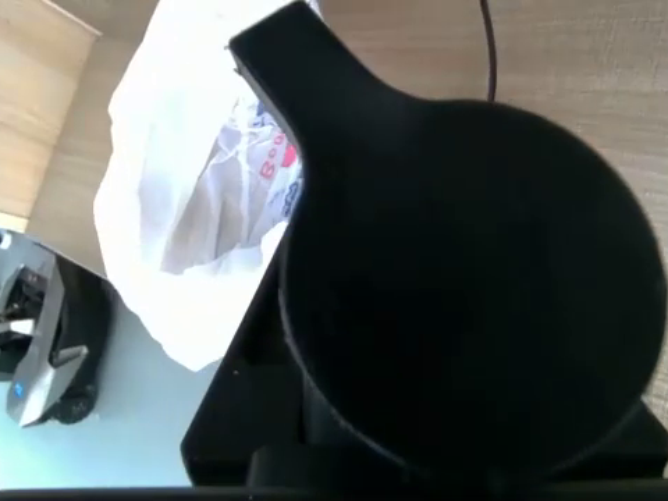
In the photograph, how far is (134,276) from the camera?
0.39m

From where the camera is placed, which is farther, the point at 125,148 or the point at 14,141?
the point at 14,141

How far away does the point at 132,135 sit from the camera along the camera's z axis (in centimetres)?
45.4

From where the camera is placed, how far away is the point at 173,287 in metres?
0.37

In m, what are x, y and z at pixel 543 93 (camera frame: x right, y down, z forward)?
(0.143, -0.107, 0.301)

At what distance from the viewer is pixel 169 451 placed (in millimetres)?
1450

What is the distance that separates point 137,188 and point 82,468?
163.6 cm

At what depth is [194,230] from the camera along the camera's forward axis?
18.49 inches

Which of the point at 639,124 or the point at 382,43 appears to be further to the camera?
the point at 382,43

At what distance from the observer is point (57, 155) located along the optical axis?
715mm

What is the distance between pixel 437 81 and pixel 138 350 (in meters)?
1.63

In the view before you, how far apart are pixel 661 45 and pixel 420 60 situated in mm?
165

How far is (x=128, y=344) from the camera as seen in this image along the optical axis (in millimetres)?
1712

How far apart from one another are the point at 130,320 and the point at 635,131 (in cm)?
179.5

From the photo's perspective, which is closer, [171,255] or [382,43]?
[382,43]

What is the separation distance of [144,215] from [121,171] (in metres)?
0.05

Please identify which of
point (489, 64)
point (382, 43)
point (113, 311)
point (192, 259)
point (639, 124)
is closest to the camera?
point (639, 124)

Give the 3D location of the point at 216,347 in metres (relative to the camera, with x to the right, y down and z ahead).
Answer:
(-0.097, 0.080, 0.374)

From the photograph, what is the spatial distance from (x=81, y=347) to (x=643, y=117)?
1817 millimetres

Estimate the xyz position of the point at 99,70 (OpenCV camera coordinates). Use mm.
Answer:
(-360, -277, 698)

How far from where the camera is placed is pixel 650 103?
0.868 ft

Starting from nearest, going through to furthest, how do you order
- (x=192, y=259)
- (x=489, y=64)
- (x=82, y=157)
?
(x=489, y=64) → (x=192, y=259) → (x=82, y=157)

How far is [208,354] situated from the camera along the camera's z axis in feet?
1.26
